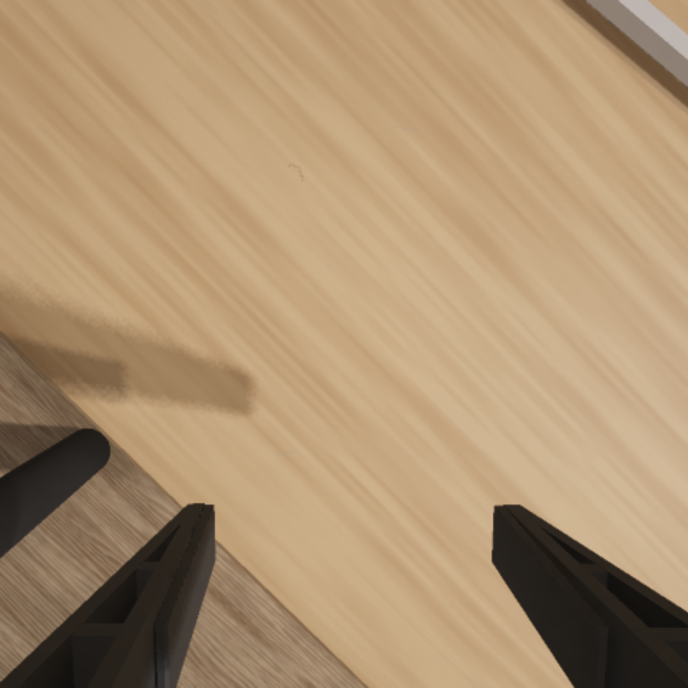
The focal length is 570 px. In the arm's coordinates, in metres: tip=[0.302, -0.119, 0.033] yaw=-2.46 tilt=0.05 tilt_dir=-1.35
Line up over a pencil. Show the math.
Pencil: pixel (681, 59)
Going straight down, the gripper lands at: (330, 447)
Gap right in the picture ≈ 0.103 m
Gap up in the picture ≈ 0.119 m
Picture right, in the arm's axes = (cos(yaw), sin(yaw)) = (cos(-2.46), sin(-2.46)) = (-0.777, -0.630)
Picture up, in the arm's axes = (-sin(yaw), cos(yaw)) = (0.630, -0.777)
Move = gap right * picture right + gap up * picture up = 0.103 * (-0.777, -0.630) + 0.119 * (0.630, -0.777) = (-0.005, -0.157) m
Goal = tip + move = (0.302, -0.119) + (-0.005, -0.157) = (0.297, -0.276) m
Length of the move = sqrt((-0.005)^2 + (-0.157)^2) = 0.157 m
Lined up already (within 0.02 m)? 0.157 >= 0.02, so no
